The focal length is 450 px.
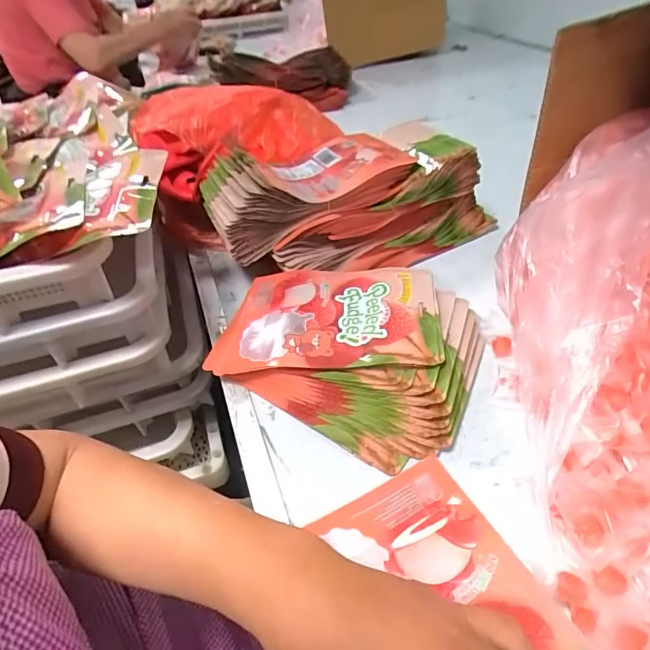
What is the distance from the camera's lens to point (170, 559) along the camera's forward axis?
25.0 centimetres

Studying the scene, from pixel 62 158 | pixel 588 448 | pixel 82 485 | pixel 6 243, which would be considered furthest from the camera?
pixel 62 158

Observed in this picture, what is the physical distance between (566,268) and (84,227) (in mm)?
404

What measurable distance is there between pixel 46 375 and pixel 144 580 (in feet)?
0.963

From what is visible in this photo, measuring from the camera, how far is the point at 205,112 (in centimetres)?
66.5

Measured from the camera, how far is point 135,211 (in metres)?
0.402

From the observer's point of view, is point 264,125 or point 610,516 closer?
point 610,516

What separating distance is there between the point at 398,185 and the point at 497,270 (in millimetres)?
164

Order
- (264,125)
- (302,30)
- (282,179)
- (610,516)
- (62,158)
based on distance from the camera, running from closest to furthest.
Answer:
(610,516) < (62,158) < (282,179) < (264,125) < (302,30)

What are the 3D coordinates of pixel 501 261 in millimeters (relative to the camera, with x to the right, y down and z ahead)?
(209, -75, 529)

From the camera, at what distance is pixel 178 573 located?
0.248 m

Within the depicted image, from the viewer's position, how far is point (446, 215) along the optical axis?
612 mm

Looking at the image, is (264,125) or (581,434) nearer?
(581,434)

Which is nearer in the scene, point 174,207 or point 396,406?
point 396,406

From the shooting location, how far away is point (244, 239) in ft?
1.749

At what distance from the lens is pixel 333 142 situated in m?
0.650

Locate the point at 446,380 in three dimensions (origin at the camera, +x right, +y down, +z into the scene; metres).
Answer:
(0.111, 0.051, 0.408)

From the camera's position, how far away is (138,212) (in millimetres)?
401

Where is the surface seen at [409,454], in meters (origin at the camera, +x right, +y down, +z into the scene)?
(0.076, 0.116, 0.401)

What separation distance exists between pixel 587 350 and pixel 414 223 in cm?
29.7

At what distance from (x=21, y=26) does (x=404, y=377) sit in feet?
4.315

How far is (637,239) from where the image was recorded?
1.167 ft

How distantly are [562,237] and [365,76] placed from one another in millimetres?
947
